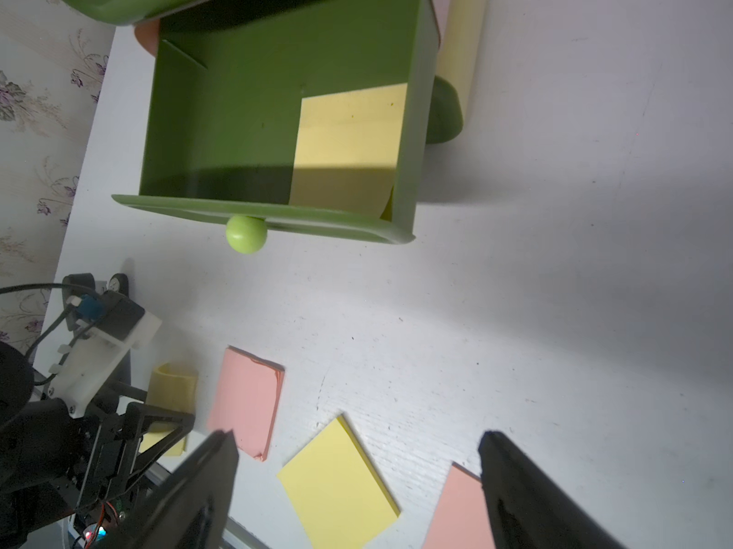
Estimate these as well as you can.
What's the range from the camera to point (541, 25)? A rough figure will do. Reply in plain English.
From where the picture was taken, point (541, 25) is about 23 cm away.
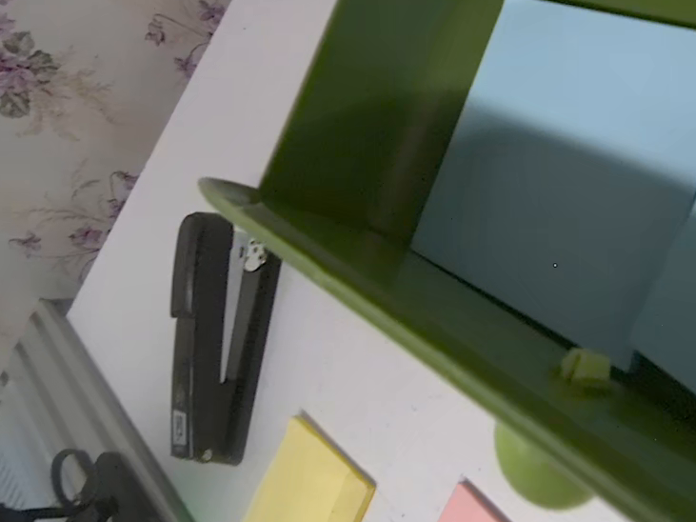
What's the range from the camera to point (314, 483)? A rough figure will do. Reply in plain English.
From where the picture was taken, point (314, 483) is about 40 cm away.
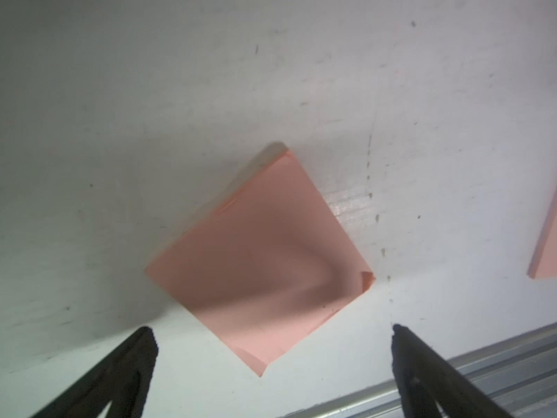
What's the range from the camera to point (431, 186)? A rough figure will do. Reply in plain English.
From where the picture was taken, point (431, 186) is about 11 cm away.
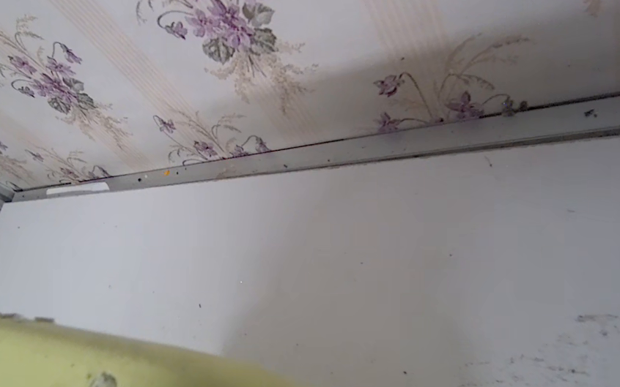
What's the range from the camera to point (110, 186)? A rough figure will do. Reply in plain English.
From where the picture was taken, point (110, 186) is about 54 cm away.
